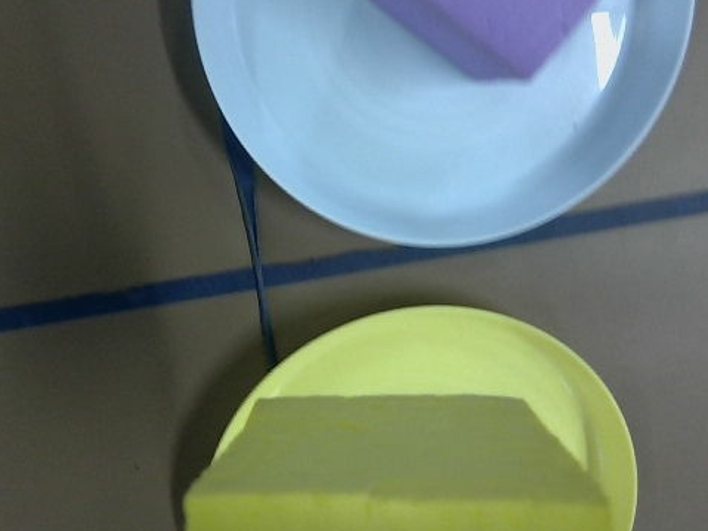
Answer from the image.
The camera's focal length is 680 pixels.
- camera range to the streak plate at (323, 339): streak plate not visible
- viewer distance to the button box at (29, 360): not in this picture
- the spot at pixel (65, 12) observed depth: 9.9 inches
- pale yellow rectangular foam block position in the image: (398, 500)
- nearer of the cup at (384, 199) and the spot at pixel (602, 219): not in this picture
